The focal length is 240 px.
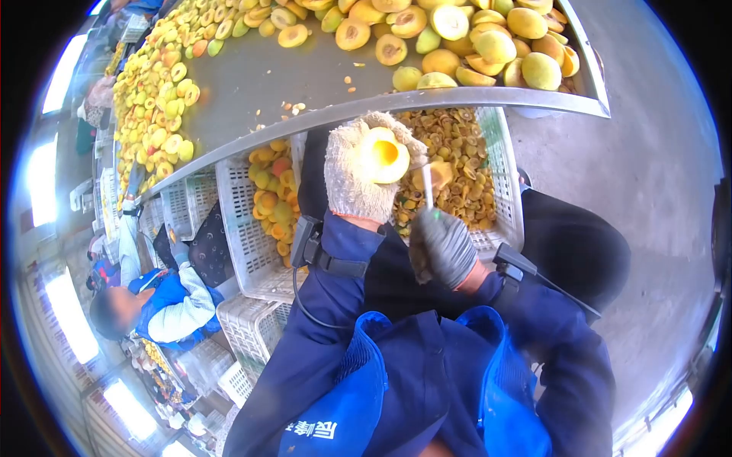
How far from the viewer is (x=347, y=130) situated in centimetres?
23.1

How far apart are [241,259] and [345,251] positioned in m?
0.657

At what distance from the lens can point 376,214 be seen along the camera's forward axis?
0.278m

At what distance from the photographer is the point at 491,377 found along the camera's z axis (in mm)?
179

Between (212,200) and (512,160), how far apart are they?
3.772 feet

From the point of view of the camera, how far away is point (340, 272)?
299mm

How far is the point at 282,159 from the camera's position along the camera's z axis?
69.9cm

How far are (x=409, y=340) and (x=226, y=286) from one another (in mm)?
959

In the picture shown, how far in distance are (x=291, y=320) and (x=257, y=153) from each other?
63.9 centimetres

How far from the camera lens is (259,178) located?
2.386 feet

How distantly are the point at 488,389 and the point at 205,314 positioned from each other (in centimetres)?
94.7

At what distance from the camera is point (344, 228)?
270mm

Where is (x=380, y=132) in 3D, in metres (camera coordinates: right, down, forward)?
(0.009, -0.117, 0.247)

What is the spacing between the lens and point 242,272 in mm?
758

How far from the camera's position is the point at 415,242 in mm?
318

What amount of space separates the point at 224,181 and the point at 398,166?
2.273ft

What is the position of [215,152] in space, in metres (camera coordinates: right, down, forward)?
(-0.349, -0.186, 0.408)

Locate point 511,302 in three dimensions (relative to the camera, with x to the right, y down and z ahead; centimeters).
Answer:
(18.9, 9.0, 27.1)
